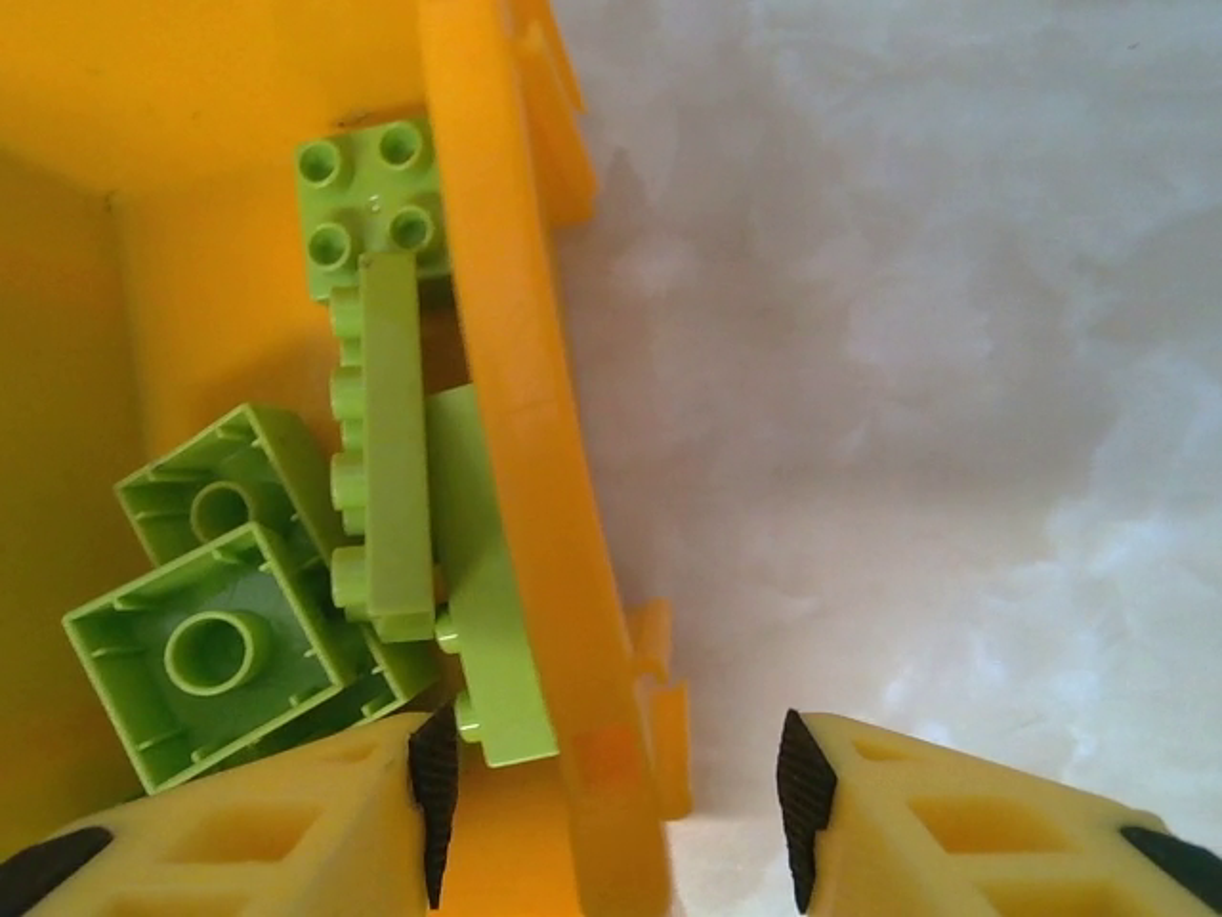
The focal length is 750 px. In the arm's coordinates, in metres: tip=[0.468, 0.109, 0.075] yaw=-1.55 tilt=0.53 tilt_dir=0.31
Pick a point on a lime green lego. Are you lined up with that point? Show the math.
Lime green lego: pixel (503, 715)
Spot straight below the gripper: (616, 750)
Error right in the picture ≈ -0.023 m
Error up in the picture ≈ -0.005 m, after correcting for the viewing angle (in raw pixels, the point is above the landing spot)
Picture right, in the arm's axes = (cos(yaw), sin(yaw)) = (cos(-1.55), sin(-1.55)) = (0.021, -1.000)
Picture up, in the arm's axes = (-sin(yaw), cos(yaw)) = (1.000, 0.021)
Move = error right · picture right + error up · picture up = -0.023 · (0.021, -1.000) + (-0.005) · (1.000, 0.021) = (-0.005, 0.023) m
Target = tip + move = (0.468, 0.109) + (-0.005, 0.023) = (0.463, 0.132) m
Distance to move = √((-0.005)² + 0.023²) = 0.024 m
Lined up (within 0.02 m)? 0.024 ≥ 0.02, so no
